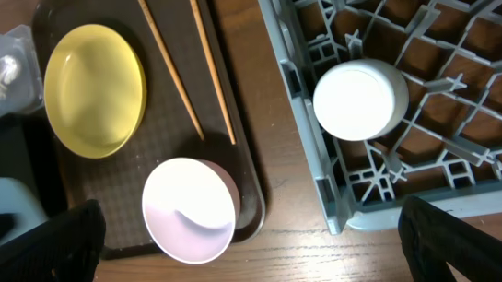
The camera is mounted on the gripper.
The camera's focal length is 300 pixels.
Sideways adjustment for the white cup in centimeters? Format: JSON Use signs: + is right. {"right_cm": 7.9}
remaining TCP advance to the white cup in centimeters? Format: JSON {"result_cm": 12.4}
